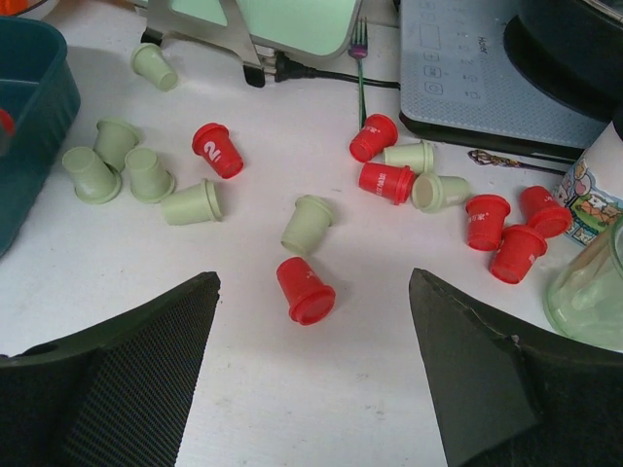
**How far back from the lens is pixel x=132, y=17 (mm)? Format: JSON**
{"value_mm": 462}

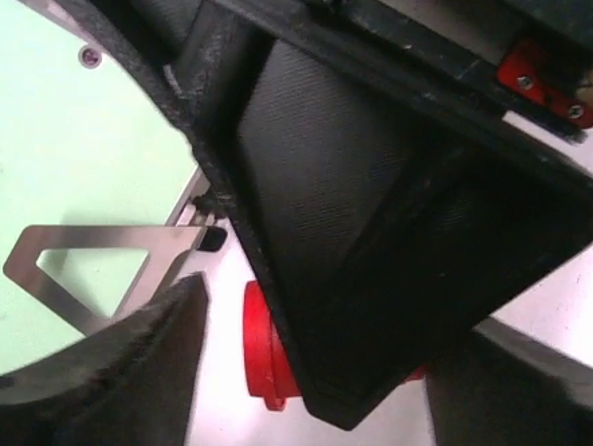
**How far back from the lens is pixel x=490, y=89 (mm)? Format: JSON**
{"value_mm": 75}

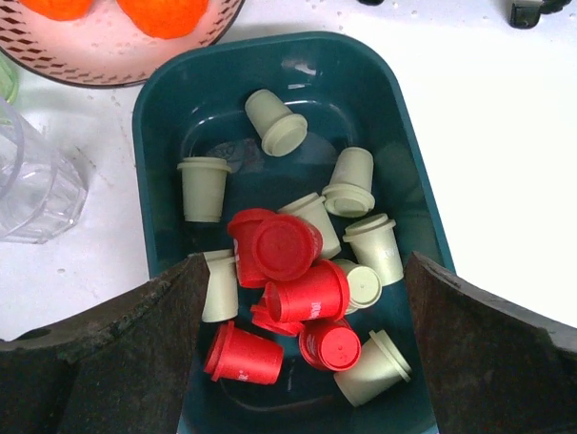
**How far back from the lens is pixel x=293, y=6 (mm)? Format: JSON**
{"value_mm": 316}

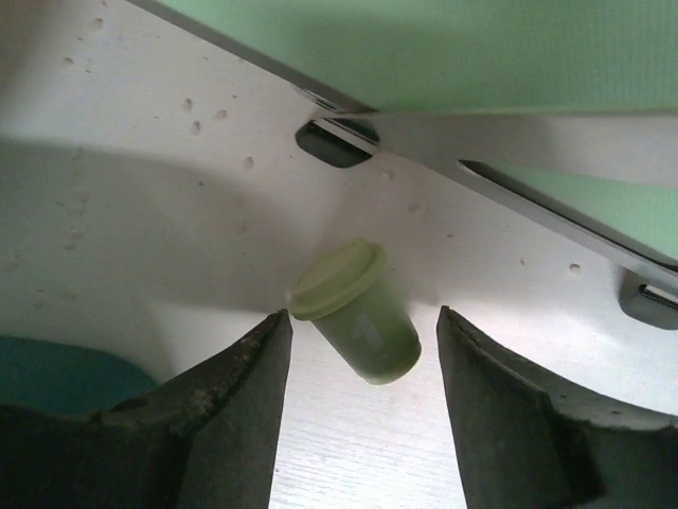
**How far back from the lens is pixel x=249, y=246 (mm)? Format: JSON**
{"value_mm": 146}

